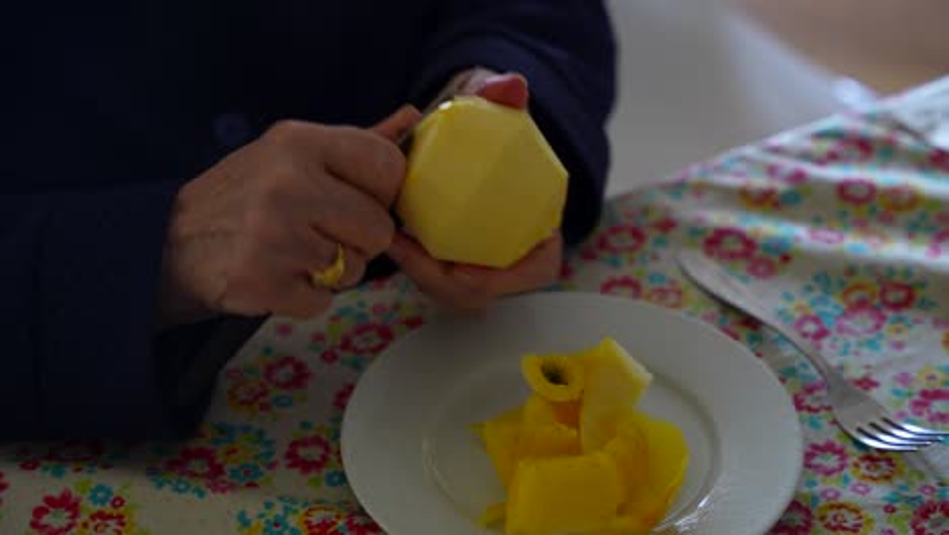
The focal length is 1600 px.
**Question:** Ignore everything else; how wide is the sliced fruit piece @ (609, 392) (mm)? Number only.
**Answer:** 25

**Question:** The peeled yellow apple @ (481, 183): how wide (mm)? Number only.
**Answer:** 81

**Question:** The sliced fruit piece @ (609, 392) is how far from the camera (mm)? Number only.
**Answer:** 717

